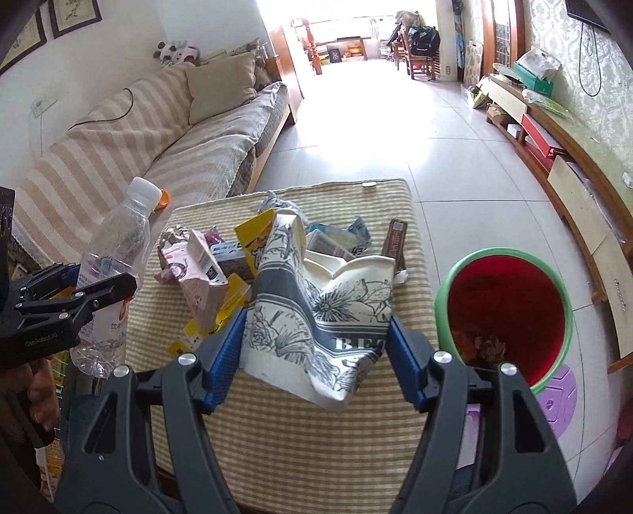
which is nearer, the yellow checked cloth located at column 316, row 435 or the striped sofa located at column 138, row 158
The yellow checked cloth
Nearer to camera: the surface at column 230, row 94, or the crushed paper cup located at column 316, row 315?
The crushed paper cup located at column 316, row 315
Range to the surface at column 141, row 193 in inches?
6.3 inches
Work out how far the green-rimmed bin located at column 506, row 312 is from the camera's viewpoint. In inches, please.
14.3 inches
What is the distance between the camera and the surface at column 494, row 203 in inches?
35.0 inches
Find the depth of the surface at column 128, row 107. In inches, please.
30.9 inches
Quick one: depth of the surface at column 333, row 380 in inches?
3.1 inches
Could you estimate how far the surface at column 285, row 164 is from the camera in inches?
54.8 inches
